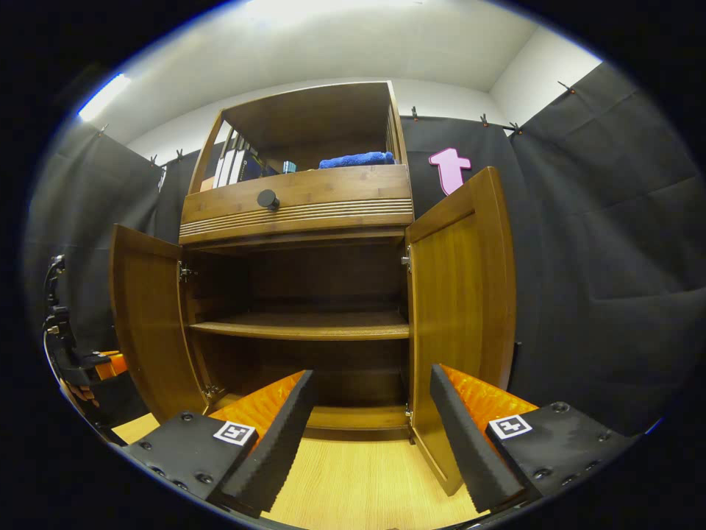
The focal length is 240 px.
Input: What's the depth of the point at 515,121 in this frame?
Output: Roughly 89.0 cm.
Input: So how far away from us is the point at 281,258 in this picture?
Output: Roughly 85.3 cm.
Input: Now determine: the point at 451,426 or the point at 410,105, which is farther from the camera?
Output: The point at 410,105.
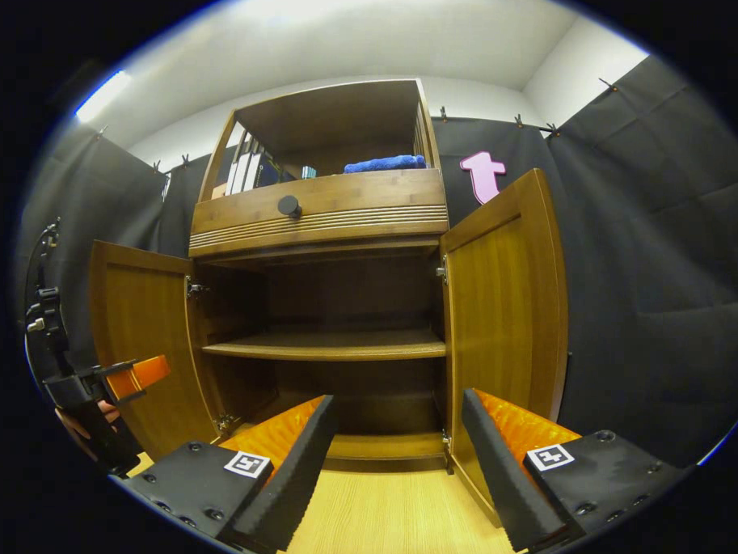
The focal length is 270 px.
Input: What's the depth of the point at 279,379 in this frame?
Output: Roughly 81.8 cm.
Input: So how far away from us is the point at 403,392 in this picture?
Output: Roughly 77.9 cm.
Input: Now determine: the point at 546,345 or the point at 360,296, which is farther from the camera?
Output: The point at 360,296.
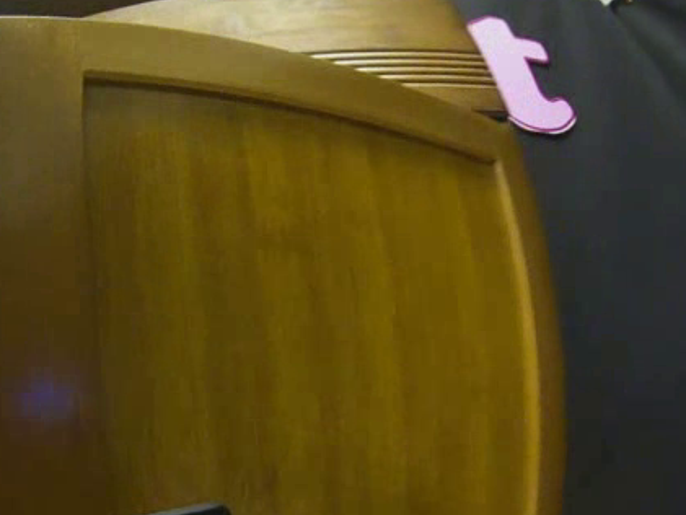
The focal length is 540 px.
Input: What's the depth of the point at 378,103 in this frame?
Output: Roughly 23.7 cm.
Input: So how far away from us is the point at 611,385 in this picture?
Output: Roughly 74.8 cm.
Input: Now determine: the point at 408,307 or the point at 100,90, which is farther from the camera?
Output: The point at 408,307.
